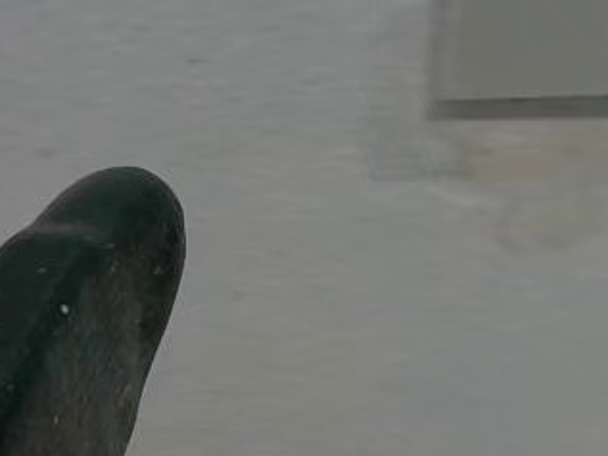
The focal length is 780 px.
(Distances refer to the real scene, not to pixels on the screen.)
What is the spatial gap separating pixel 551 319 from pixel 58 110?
172mm

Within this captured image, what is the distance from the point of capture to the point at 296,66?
0.21 metres

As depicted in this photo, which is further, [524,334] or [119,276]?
[524,334]

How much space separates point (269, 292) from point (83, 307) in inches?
6.92

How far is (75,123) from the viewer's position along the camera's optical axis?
0.21m

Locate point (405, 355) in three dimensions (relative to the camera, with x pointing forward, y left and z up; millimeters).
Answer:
(266, -35, -43)

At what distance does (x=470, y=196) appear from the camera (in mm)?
238

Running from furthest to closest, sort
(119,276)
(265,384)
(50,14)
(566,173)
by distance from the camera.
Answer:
(265,384)
(566,173)
(50,14)
(119,276)

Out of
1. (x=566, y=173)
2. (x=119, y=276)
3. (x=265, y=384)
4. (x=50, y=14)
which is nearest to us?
(x=119, y=276)

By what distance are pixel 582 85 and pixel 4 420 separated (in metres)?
0.20

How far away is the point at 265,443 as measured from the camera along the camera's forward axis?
27.8 cm

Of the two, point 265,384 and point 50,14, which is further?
point 265,384

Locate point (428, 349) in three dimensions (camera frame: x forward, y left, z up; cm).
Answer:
(26.6, -4.3, -4.1)

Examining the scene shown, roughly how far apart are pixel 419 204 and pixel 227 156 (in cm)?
6.0

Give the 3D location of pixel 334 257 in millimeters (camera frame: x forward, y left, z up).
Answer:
(244, -10, -9)

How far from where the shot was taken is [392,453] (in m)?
0.29

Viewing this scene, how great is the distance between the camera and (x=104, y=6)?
0.20m

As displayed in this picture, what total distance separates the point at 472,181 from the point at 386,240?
0.106ft

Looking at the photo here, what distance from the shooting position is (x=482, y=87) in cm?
22.0

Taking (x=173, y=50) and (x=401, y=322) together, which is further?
(x=401, y=322)

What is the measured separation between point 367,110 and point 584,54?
0.07m

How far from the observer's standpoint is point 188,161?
0.729ft

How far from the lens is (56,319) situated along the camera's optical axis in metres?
0.07
